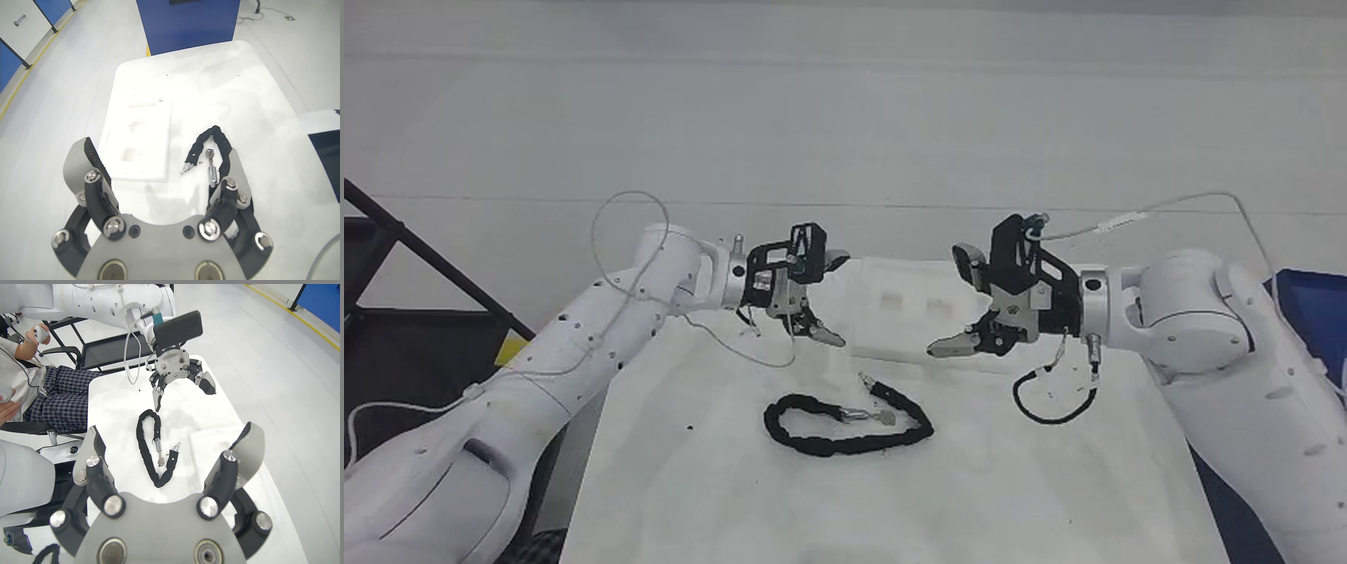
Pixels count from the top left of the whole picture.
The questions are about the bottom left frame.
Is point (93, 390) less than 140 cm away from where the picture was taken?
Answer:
yes
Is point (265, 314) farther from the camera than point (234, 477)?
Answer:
yes
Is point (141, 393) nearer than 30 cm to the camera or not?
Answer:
no
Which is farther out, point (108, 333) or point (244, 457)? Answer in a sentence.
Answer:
Point (108, 333) is farther.
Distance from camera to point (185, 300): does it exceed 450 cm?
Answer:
no
